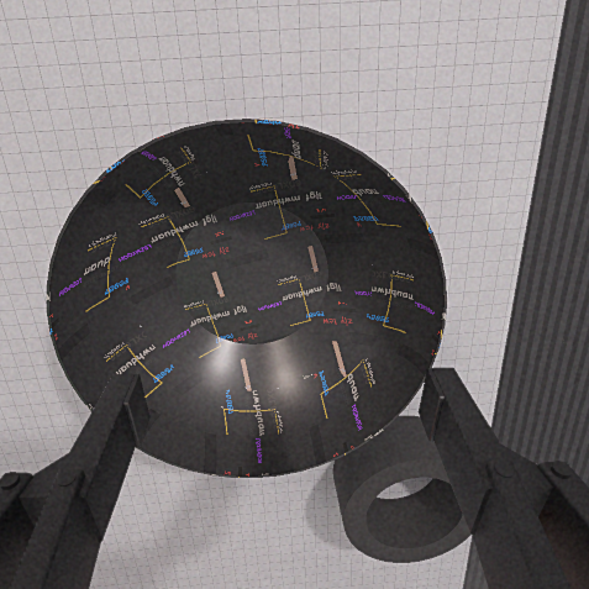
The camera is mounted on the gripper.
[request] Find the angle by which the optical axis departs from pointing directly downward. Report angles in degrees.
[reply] 24
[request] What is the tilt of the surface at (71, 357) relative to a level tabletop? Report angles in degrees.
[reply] 83
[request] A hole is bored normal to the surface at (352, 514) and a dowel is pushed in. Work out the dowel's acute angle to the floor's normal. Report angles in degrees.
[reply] 0
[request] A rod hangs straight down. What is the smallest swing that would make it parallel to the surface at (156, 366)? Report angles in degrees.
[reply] 40
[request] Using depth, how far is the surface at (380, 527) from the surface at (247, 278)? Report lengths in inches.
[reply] 9.4
